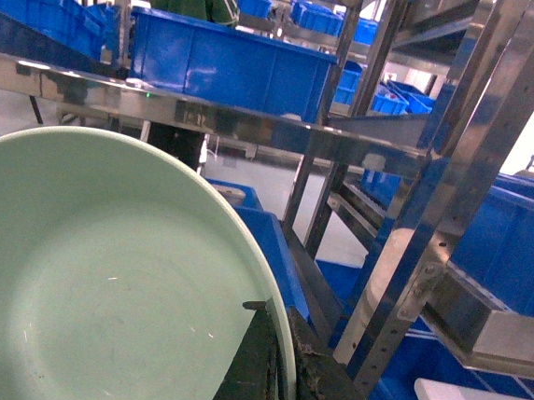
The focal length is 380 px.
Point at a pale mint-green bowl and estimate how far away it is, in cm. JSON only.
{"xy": [97, 270], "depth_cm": 12.9}
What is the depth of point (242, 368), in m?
0.073
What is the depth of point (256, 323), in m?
0.083
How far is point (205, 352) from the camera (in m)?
0.117
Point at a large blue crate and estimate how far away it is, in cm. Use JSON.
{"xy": [215, 62], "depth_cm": 83.7}
